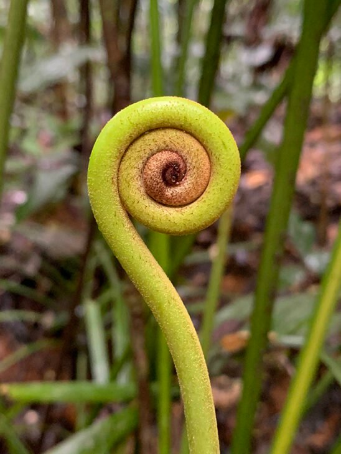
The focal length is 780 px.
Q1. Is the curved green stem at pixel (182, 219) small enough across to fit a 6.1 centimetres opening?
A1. yes

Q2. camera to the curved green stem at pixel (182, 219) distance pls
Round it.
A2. 20 centimetres

